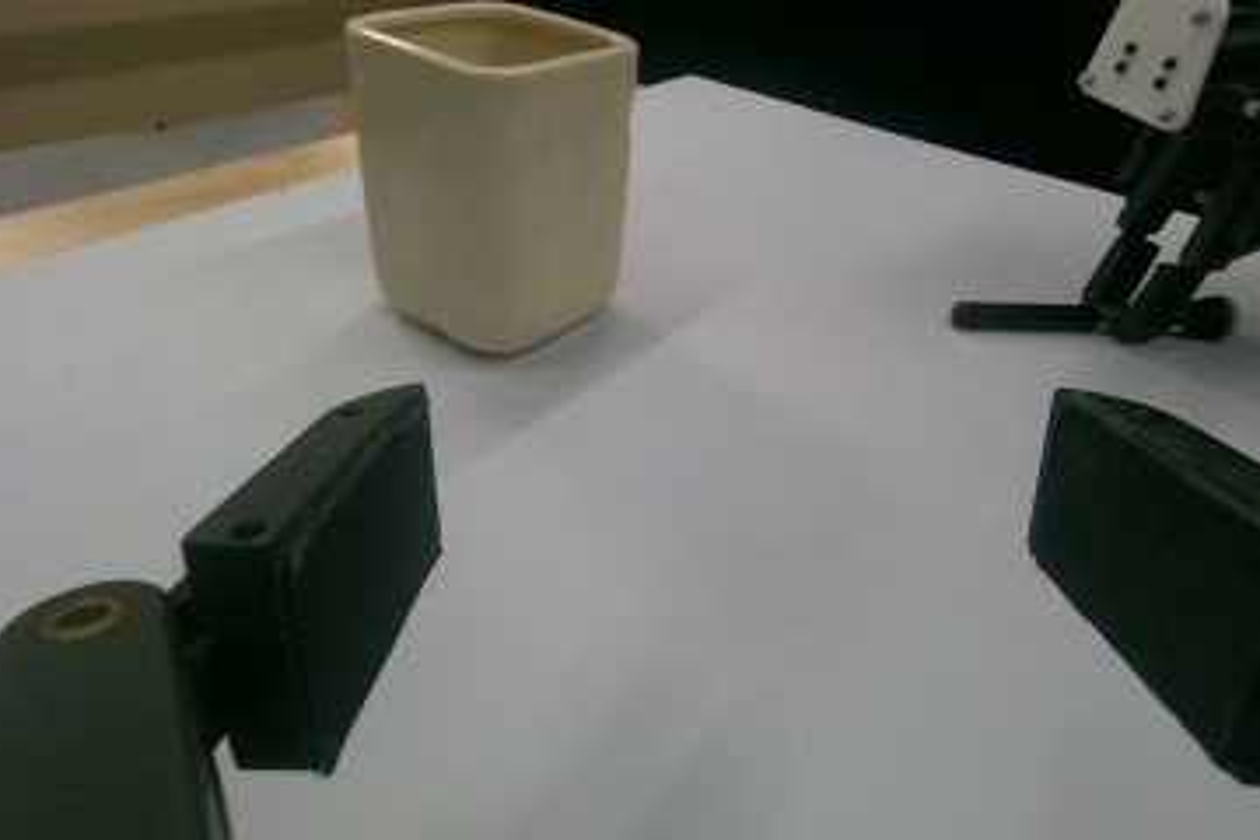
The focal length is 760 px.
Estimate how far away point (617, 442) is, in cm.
26.6
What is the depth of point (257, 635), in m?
0.07
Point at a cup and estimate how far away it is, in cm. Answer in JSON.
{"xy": [495, 82], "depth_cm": 23.0}
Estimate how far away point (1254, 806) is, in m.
0.18
